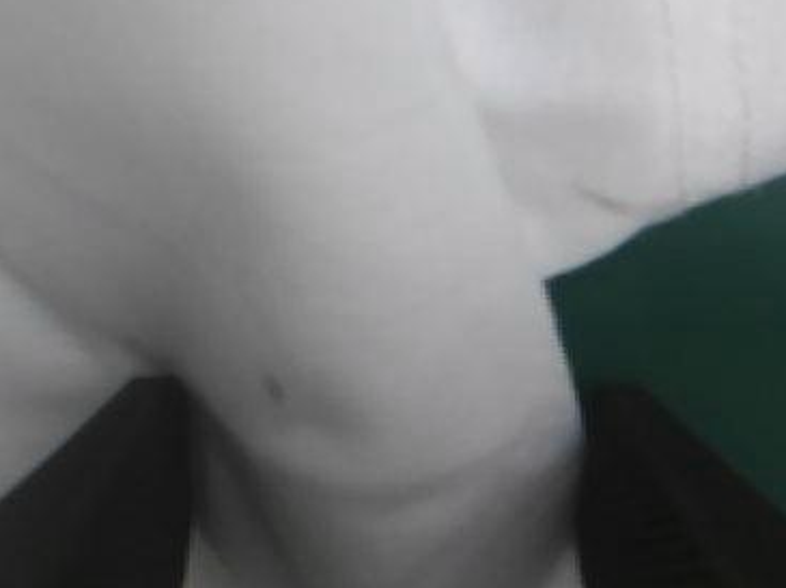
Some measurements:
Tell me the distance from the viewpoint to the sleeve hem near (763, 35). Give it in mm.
103 millimetres
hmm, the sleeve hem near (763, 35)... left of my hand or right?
right
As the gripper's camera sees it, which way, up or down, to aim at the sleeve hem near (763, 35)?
up
